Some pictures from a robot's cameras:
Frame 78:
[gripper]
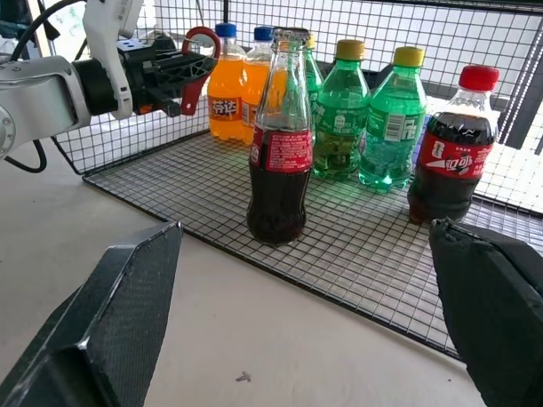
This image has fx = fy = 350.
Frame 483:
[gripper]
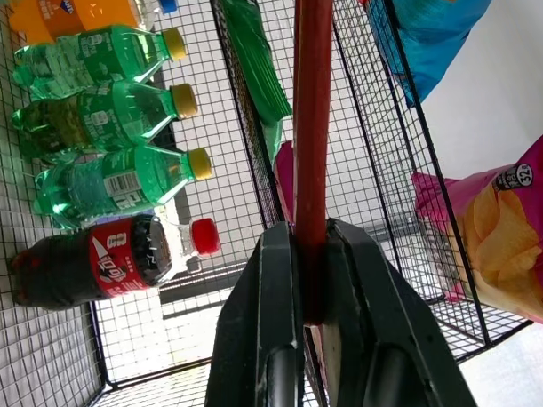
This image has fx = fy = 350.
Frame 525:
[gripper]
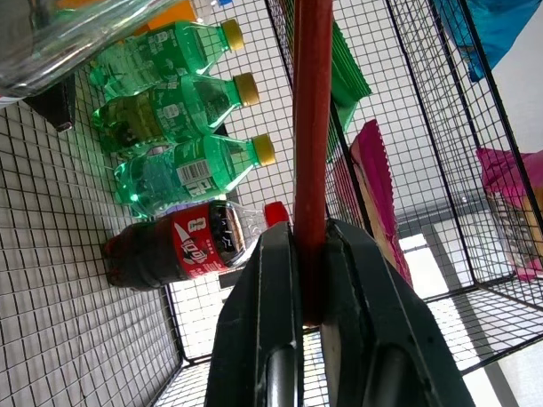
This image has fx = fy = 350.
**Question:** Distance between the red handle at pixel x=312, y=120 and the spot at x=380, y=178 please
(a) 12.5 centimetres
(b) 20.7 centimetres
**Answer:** a

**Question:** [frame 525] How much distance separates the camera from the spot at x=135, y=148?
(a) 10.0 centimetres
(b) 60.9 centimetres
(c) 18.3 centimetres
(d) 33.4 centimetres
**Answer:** d

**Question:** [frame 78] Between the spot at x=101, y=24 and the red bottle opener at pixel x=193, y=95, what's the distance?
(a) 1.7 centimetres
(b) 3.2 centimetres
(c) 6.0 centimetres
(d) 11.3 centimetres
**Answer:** d

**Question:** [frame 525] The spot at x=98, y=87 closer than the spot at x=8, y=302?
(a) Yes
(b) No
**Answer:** b

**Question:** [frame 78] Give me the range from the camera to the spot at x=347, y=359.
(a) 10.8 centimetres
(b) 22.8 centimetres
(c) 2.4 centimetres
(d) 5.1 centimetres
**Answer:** b

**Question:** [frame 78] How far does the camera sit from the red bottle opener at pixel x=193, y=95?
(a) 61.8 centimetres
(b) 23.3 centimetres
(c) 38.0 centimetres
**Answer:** c

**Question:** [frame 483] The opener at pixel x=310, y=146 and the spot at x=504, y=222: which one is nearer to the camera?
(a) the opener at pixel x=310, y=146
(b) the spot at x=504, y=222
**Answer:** a

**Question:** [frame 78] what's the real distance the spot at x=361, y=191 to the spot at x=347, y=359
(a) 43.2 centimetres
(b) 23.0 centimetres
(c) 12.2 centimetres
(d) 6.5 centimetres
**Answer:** b

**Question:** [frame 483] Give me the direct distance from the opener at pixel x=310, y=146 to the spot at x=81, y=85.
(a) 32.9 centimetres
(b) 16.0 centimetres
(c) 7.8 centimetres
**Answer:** a

